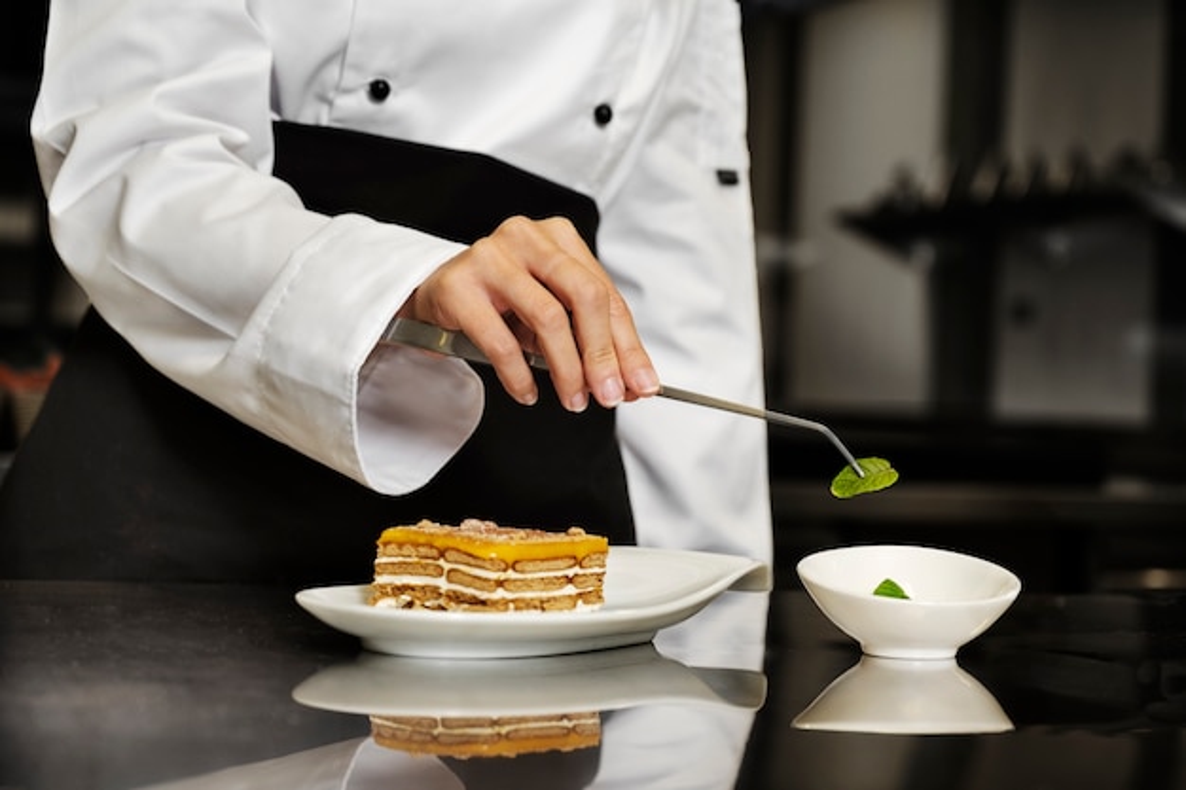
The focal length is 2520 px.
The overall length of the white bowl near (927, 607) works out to 10.2 cm.
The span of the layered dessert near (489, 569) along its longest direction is 11.0 cm.
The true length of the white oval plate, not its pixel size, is 22.0 cm.
